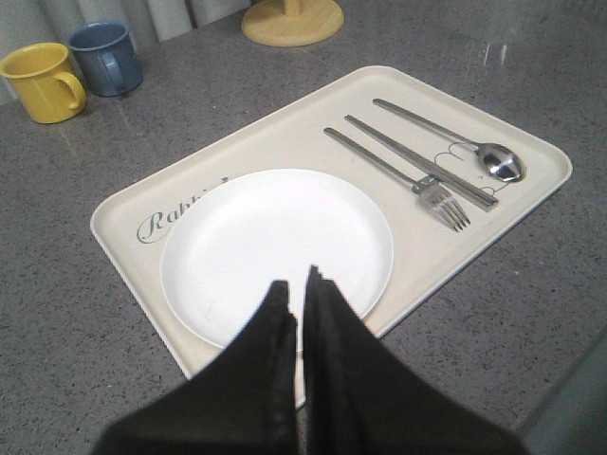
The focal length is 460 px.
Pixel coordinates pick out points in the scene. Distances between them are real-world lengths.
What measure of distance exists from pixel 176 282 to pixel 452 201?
236 mm

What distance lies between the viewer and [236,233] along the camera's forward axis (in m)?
0.401

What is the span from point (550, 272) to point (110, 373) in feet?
1.081

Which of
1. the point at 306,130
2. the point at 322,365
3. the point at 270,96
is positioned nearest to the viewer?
the point at 322,365

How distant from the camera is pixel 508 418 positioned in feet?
0.939

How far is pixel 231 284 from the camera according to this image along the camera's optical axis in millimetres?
364

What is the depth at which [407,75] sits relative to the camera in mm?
540

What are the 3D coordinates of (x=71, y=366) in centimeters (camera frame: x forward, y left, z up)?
(33.3, 16.5, -11.3)

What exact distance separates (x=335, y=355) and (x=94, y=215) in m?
0.389

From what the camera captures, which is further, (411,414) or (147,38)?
(147,38)

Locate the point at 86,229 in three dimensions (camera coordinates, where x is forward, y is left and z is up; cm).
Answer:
(42.6, 19.8, -2.1)

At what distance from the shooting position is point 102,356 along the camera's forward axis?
1.101 ft

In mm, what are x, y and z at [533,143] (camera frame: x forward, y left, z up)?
(447, -218, 60)

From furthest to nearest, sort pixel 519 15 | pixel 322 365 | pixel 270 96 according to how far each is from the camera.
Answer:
pixel 519 15, pixel 270 96, pixel 322 365

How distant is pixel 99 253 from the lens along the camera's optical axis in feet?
1.326

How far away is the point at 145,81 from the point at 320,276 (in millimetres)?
563

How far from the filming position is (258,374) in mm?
73

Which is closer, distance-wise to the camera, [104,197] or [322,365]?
[322,365]

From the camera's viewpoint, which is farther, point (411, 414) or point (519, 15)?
point (519, 15)

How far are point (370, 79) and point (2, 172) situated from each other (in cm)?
41.9

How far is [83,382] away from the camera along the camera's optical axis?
0.324 m

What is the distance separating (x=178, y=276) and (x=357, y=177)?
0.186 meters

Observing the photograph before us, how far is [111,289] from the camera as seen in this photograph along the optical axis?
37.6 centimetres
